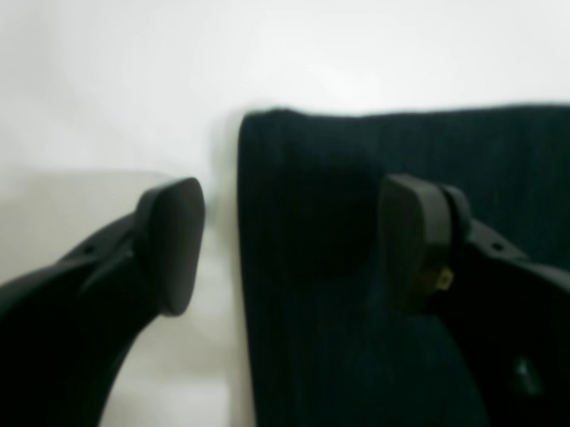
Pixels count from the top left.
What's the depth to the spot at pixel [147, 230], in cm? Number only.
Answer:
7.9
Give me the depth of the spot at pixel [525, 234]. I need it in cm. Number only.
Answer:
13.2
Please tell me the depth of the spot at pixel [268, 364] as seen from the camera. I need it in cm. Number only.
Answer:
12.5
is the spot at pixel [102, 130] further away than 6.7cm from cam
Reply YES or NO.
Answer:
YES
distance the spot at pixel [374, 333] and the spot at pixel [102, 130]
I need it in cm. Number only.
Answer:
13.6
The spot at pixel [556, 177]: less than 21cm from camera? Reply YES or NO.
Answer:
YES
